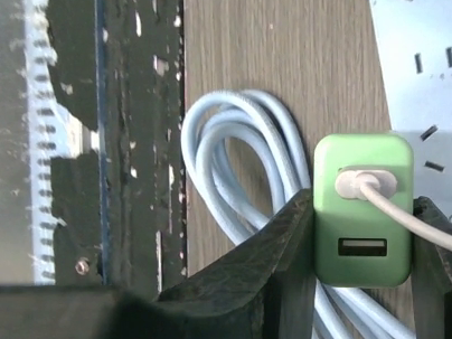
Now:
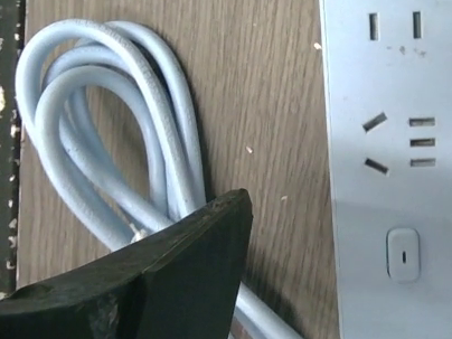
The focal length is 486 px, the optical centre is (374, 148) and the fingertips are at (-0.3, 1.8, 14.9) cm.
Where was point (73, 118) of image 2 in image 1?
[218, 163]
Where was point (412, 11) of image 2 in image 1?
[445, 48]
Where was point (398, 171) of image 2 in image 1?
[451, 168]
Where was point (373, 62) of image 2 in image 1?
[421, 88]
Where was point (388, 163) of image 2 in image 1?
[443, 163]
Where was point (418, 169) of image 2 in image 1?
out of view
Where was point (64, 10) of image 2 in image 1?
[210, 91]
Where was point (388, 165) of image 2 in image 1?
[443, 164]
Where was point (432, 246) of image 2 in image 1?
out of view
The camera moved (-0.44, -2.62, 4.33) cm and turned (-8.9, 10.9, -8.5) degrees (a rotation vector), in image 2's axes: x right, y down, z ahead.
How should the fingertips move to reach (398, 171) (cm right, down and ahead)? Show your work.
Match in image 1: (451, 168)
Lens distortion: small
With the camera's turn undone = (451, 168) rotated by (8.9, -10.9, 8.5) degrees = (360, 97)
Shift in y = 97 - 171 = -74 px
Pixels from centre = 97 - 148 = -51 px
Depth = (focal length * move down - pixels from centre * move ahead) / shift = (486 * (-2.62) - (-51) * 4.33) / (-74) = (-1273.32 - (-220.83)) / (-74) = -1052.49 / (-74) = 14.2 cm
Right of the camera = (x - centre x) * depth / focal length = (398 - 374) * 14.2 / 486 = 0.7 cm
Down from the camera = (y - centre y) * depth / focal length = (171 - 148) * 14.2 / 486 = 0.7 cm
Offset = (right, down, depth) - fingertips = (0.7, 0.7, 14.2) - (-0.3, 1.8, 14.9) = (1.0, -1.1, -0.7) cm
Between the fingers? maybe
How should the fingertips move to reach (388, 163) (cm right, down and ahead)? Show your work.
Match in image 1: (443, 163)
Lens distortion: small
With the camera's turn undone = (443, 163) rotated by (8.9, -10.9, 8.5) degrees = (353, 91)
Shift in y = 91 - 163 = -72 px
Pixels from centre = 91 - 148 = -57 px
Depth = (focal length * move down - pixels from centre * move ahead) / shift = (486 * (-2.62) - (-57) * 4.33) / (-72) = (-1273.32 - (-246.81)) / (-72) = -1026.51 / (-72) = 14.3 cm
Right of the camera = (x - centre x) * depth / focal length = (388 - 374) * 14.3 / 486 = 0.4 cm
Down from the camera = (y - centre y) * depth / focal length = (163 - 148) * 14.3 / 486 = 0.4 cm
Offset = (right, down, depth) - fingertips = (0.4, 0.4, 14.3) - (-0.3, 1.8, 14.9) = (0.7, -1.4, -0.6) cm
Between the fingers? maybe
